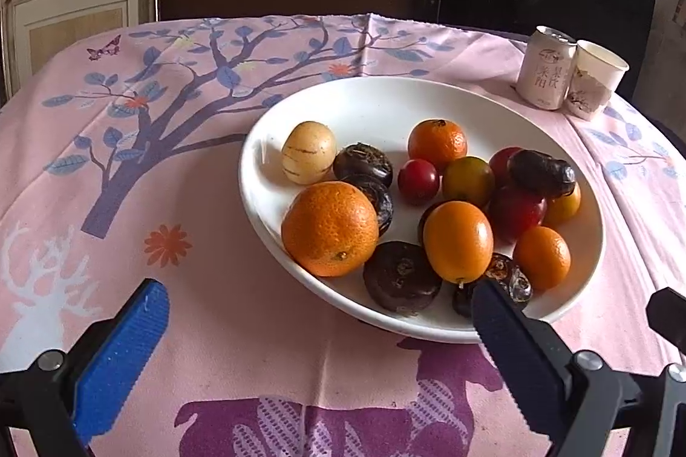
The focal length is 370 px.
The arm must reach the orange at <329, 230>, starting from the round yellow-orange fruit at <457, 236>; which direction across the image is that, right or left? Left
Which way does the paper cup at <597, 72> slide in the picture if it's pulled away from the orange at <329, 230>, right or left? Right
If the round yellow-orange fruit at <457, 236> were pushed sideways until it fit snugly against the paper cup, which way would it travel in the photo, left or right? Right
